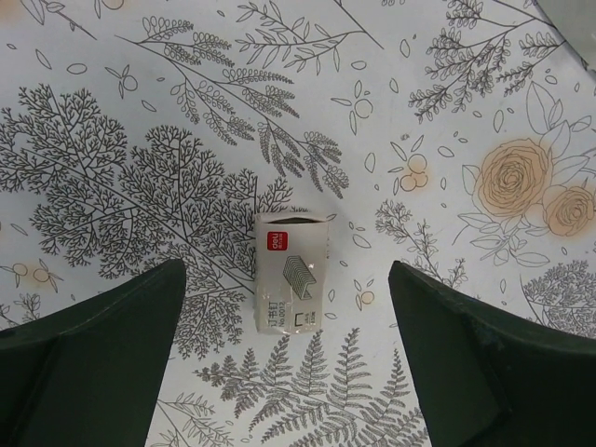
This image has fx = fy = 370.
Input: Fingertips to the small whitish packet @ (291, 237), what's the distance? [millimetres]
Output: Around 15 mm to the small whitish packet @ (291, 237).
